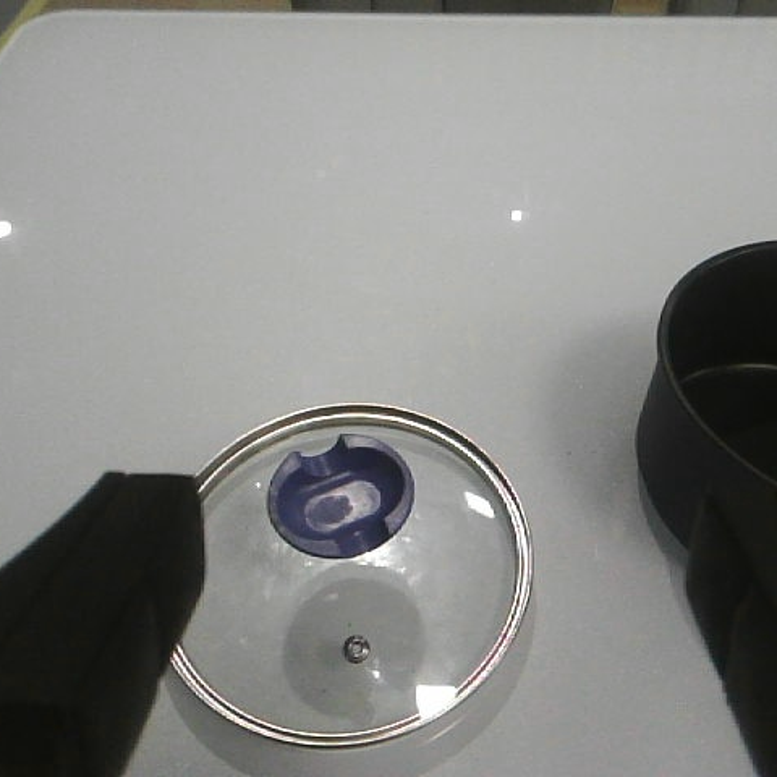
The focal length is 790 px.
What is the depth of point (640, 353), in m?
0.470
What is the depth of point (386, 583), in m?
0.367
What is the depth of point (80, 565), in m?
0.085
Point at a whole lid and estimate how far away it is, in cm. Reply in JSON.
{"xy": [324, 643], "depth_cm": 34.7}
